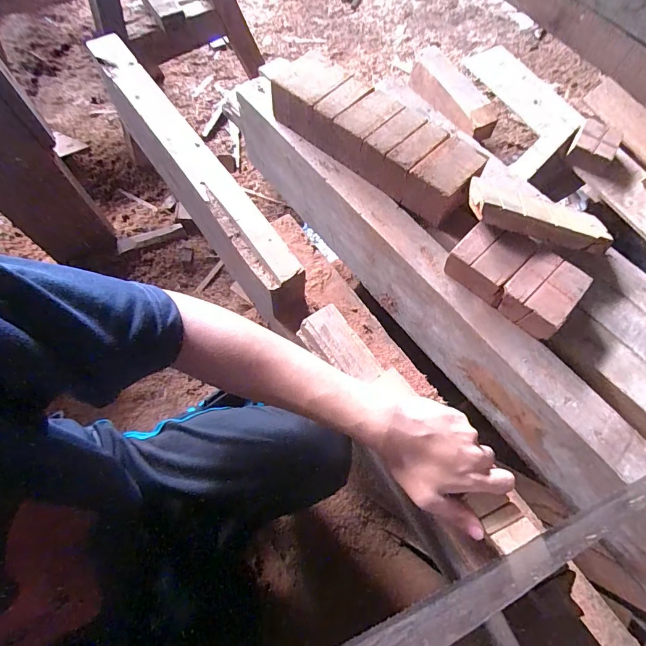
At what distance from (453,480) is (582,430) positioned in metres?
0.176

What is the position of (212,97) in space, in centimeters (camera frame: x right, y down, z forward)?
(-35.5, -72.5, 127.0)

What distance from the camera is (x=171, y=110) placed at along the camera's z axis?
0.568m

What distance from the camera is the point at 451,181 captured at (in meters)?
0.458

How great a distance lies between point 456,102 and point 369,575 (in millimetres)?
1134

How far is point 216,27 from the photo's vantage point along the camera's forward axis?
100.7cm

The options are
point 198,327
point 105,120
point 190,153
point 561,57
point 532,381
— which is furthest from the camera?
point 561,57

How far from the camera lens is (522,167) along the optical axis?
72.0 cm

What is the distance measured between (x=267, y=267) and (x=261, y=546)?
50.7 cm

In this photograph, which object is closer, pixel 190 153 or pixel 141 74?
pixel 190 153

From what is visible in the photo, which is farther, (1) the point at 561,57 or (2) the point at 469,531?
(1) the point at 561,57

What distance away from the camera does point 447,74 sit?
110.7cm

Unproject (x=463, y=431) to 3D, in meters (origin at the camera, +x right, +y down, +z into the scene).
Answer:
(0.125, 0.096, 0.350)

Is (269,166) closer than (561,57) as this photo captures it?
Yes

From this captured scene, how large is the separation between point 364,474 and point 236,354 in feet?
1.601

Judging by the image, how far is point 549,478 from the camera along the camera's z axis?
0.502m

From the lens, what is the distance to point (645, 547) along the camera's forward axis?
0.433m

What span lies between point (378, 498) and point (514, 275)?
0.477 metres

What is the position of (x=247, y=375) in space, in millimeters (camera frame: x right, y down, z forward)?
(-66, 46, 345)

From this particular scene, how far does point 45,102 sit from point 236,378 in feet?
4.743

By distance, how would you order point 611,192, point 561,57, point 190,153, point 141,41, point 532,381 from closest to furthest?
point 532,381 < point 190,153 < point 611,192 < point 141,41 < point 561,57

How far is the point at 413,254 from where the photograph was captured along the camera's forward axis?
1.595 ft

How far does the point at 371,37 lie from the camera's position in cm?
136.8
